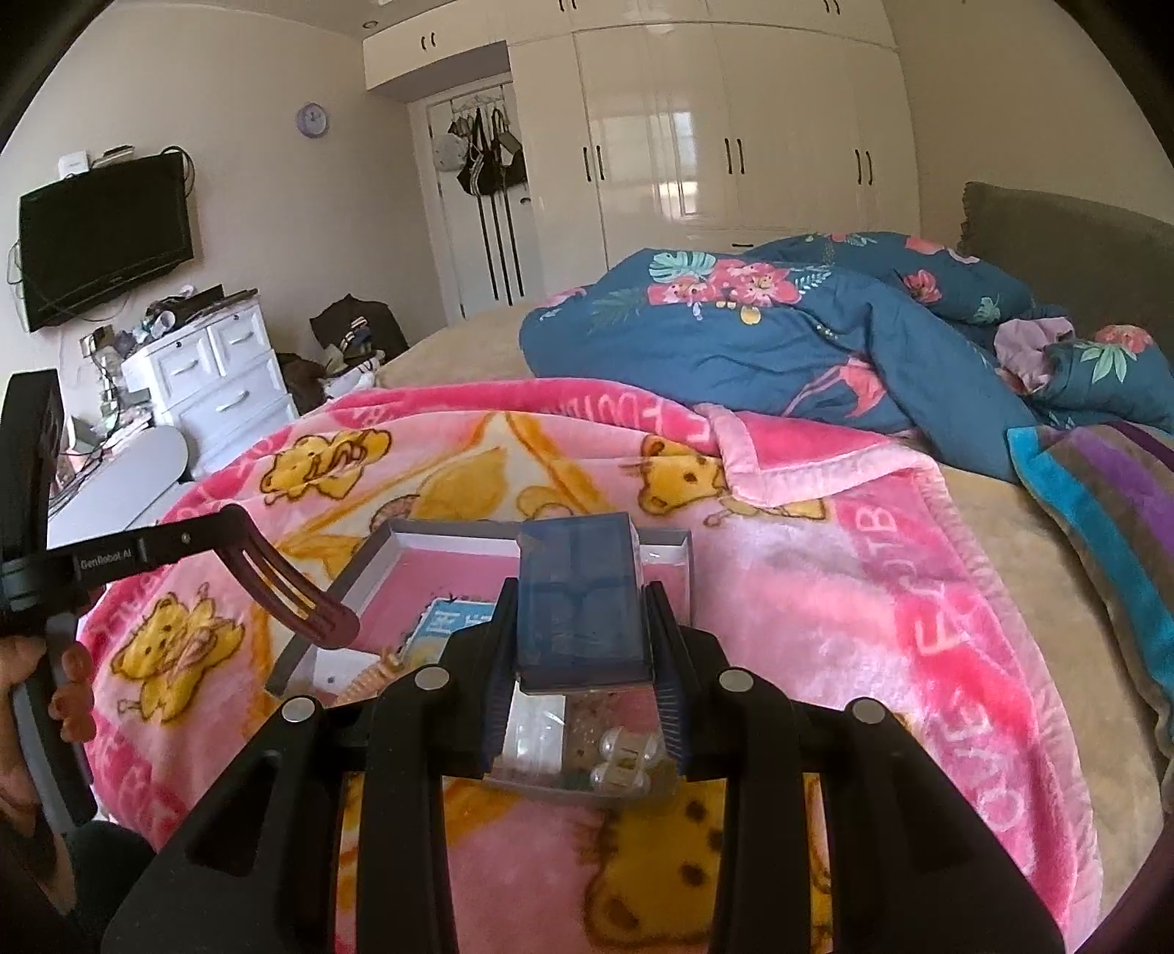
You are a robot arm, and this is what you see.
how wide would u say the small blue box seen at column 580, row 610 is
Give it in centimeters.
About 2.9 cm

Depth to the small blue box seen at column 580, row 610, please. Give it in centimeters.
About 10.2 cm

